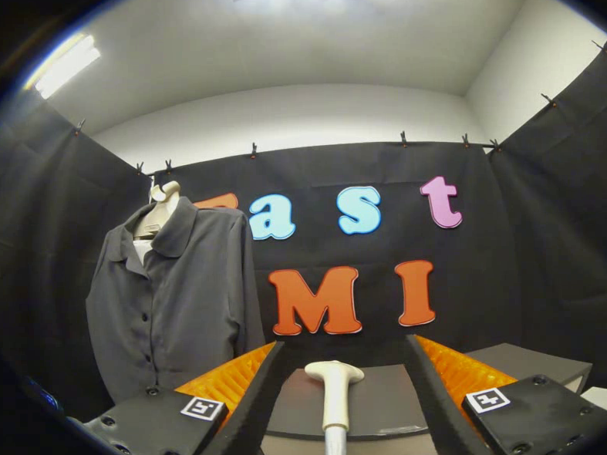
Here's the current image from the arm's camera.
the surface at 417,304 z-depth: 95 centimeters
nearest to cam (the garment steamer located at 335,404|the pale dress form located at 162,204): the garment steamer
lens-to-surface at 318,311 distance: 101 centimeters
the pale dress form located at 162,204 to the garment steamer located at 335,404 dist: 58 centimeters
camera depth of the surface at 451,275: 95 centimeters
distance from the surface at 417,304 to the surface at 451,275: 21 centimeters
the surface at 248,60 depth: 168 centimeters
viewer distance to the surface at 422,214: 107 centimeters
